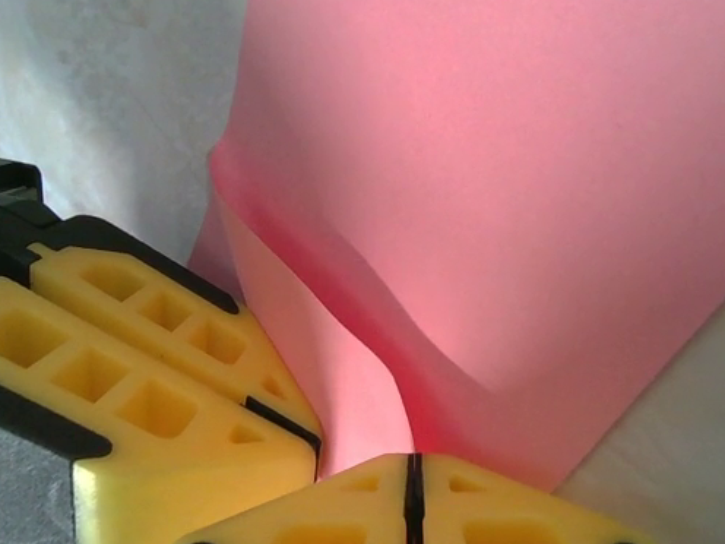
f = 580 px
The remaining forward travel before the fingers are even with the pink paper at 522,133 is 1.1 cm.
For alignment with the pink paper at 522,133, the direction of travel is right.
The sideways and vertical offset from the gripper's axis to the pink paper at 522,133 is 1.5 cm to the right and 5.4 cm up.
